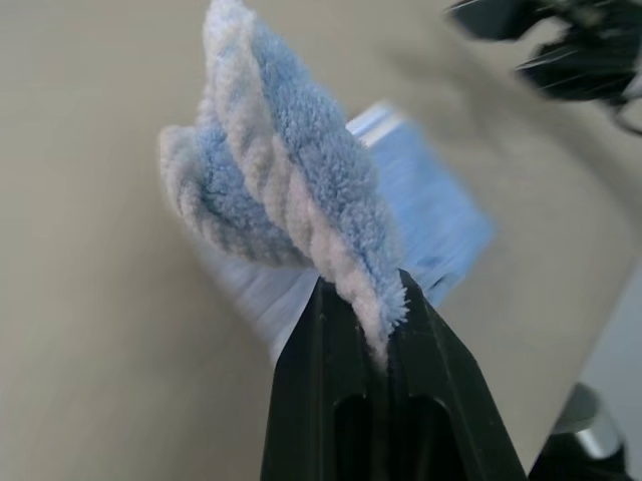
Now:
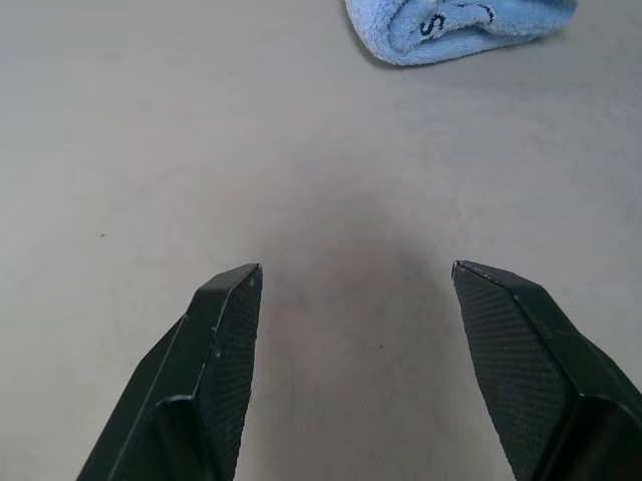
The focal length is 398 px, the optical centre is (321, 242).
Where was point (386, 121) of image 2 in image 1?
hidden
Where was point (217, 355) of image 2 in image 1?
on the gripper
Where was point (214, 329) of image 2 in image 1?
on the gripper
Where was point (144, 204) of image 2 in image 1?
out of view
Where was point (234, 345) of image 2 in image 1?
on the gripper
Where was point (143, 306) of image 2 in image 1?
out of view
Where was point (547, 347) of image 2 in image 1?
on the gripper
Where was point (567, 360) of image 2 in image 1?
on the gripper
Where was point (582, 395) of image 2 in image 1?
on the gripper
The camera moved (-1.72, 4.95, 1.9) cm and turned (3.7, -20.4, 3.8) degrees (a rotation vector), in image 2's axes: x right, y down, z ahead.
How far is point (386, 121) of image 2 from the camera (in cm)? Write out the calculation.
In image 1: hidden, so can't triangulate
Depth ≈ 20.5 cm
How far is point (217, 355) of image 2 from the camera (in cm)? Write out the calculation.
In image 1: it moves with the camera, so can't triangulate
Depth ≈ 6.7 cm
